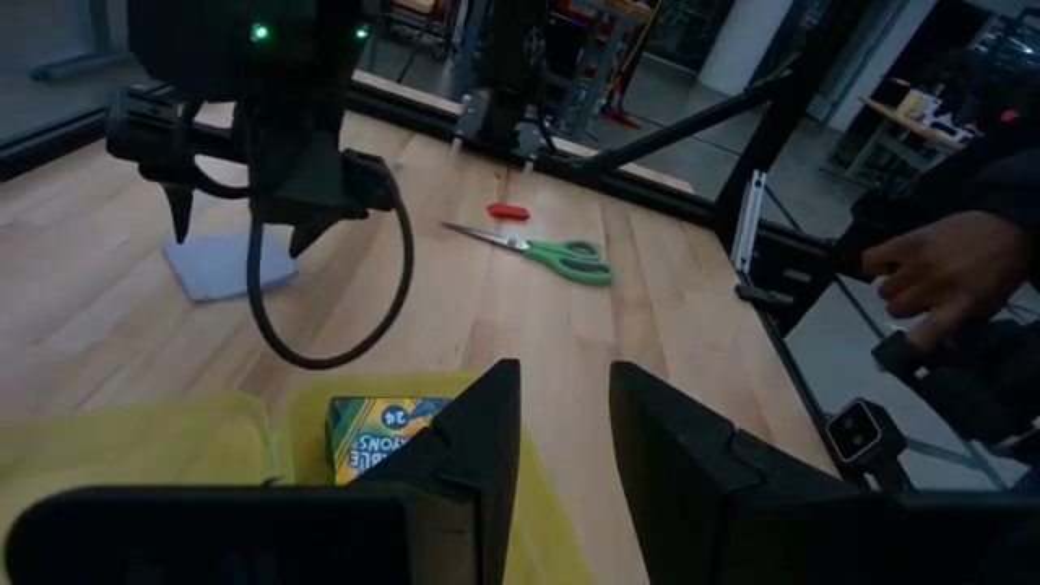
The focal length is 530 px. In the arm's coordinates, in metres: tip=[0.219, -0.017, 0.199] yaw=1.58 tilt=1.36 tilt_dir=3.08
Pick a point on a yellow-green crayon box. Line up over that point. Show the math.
Yellow-green crayon box: at (369, 423)
Where the gripper would land: below the picture
Gap right in the picture ≈ -0.047 m
Gap up in the picture ≈ 0.128 m
Picture right, in the arm's axes = (cos(yaw), sin(yaw)) = (cos(1.58), sin(1.58)) = (-0.009, 1.000)
Picture up, in the arm's axes = (-sin(yaw), cos(yaw)) = (-1.000, -0.009)
Move = gap right × picture right + gap up × picture up = -0.047 × (-0.009, 1.000) + 0.128 × (-1.000, -0.009) = (-0.128, -0.048) m
New position = tip + move = (0.219, -0.017) + (-0.128, -0.048) = (0.091, -0.065) m
Length of the move = √((-0.128)² + (-0.048)²) = 0.137 m
Lined up before the move (within 0.02 m)? 0.137 ≥ 0.02, so no
